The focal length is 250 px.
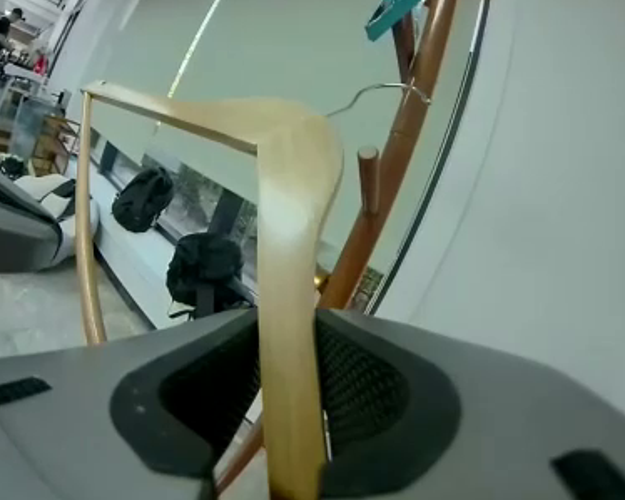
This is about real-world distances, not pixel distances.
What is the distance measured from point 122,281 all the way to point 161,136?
1.028 m

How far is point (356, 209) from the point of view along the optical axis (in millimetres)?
1018

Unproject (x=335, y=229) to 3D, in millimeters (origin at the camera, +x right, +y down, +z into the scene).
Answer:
(95, -82, 1057)

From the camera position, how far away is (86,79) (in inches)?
70.47

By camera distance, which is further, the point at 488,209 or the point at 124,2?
the point at 124,2

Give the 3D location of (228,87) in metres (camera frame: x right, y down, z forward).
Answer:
(-0.479, -0.919, 1.192)

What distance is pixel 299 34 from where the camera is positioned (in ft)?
3.290

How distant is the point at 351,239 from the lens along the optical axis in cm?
29.1

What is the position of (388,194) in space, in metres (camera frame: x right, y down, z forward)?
(0.085, -0.058, 0.270)

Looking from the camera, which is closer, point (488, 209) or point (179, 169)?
point (488, 209)

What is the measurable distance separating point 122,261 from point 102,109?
6.088 feet

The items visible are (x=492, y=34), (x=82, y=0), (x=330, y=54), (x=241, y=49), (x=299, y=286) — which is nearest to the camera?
(x=299, y=286)

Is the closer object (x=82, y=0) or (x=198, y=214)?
(x=198, y=214)

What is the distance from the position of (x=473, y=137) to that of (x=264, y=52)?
114.2 cm

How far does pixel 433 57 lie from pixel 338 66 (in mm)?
969

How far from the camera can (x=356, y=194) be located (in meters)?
1.009

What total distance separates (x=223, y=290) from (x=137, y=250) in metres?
0.636

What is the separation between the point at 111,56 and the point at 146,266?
2621 millimetres

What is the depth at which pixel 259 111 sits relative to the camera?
0.121 meters

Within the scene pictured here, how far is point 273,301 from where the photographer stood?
4.09 inches

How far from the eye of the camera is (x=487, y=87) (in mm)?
615

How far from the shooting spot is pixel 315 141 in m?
0.119

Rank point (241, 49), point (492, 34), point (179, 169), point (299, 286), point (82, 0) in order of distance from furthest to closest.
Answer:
point (82, 0) > point (179, 169) > point (241, 49) > point (492, 34) > point (299, 286)
